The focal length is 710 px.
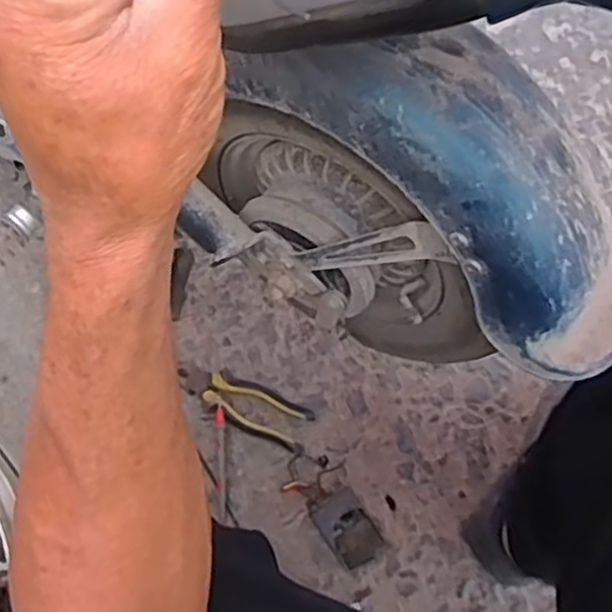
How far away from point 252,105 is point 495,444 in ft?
2.02

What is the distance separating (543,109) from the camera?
449 millimetres

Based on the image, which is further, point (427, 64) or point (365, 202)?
point (365, 202)

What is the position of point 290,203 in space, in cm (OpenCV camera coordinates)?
(-1.3, -8.1, 55.2)

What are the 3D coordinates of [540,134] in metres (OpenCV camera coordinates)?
(0.140, -0.104, 0.442)

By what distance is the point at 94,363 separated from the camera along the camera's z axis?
242 mm

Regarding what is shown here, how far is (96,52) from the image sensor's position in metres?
0.18

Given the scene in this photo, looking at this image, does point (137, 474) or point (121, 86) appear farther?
point (137, 474)

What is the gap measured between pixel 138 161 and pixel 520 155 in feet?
0.98

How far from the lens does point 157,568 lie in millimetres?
302

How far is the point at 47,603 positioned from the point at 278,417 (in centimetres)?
63.2

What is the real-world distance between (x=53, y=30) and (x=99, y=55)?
13mm

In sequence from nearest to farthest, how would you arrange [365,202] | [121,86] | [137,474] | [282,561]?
1. [121,86]
2. [137,474]
3. [365,202]
4. [282,561]

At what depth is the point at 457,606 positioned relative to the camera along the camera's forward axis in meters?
0.91

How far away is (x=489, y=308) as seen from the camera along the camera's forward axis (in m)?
0.51

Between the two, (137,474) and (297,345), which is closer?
(137,474)

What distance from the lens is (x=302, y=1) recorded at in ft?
1.03

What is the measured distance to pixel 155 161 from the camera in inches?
7.91

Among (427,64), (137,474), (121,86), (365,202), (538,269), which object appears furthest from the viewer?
(365,202)

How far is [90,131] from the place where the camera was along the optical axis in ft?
0.62

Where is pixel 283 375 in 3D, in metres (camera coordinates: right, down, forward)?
(-0.032, 0.085, 0.924)

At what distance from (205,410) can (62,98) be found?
0.74 meters

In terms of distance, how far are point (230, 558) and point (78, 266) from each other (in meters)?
0.28
